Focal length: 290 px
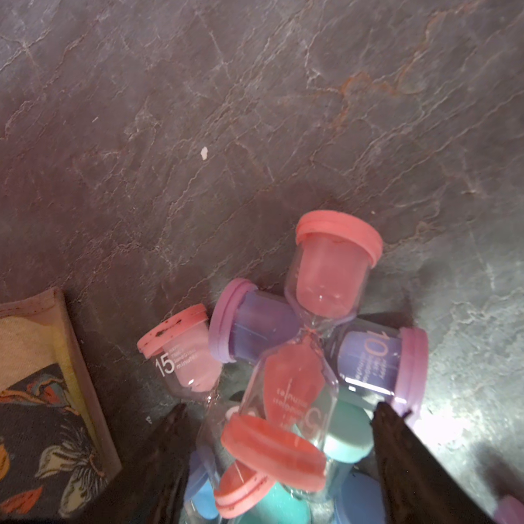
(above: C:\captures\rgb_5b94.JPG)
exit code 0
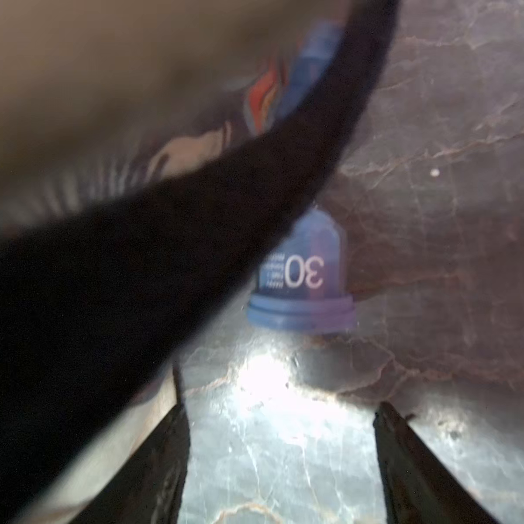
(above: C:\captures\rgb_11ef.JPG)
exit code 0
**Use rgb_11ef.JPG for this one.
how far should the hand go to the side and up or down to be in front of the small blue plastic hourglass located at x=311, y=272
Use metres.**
Move 0.012 meters to the right and 0.035 meters up.

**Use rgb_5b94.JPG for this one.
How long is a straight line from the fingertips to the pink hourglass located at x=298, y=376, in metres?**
0.026 meters.

